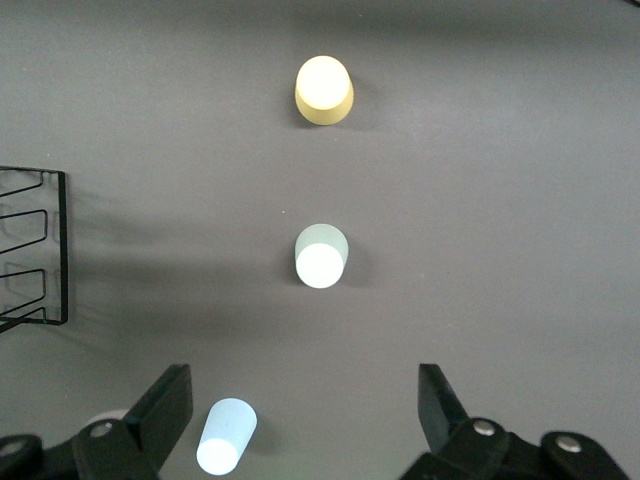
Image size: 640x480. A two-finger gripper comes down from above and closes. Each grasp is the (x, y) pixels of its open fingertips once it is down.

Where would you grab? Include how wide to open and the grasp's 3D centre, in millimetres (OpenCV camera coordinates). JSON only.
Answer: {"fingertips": [[289, 252], [350, 257]], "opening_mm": 77, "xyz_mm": [-3, 17, 490]}

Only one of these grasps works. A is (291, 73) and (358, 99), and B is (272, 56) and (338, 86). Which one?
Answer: A

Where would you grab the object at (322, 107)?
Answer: [[290, 95], [357, 88]]

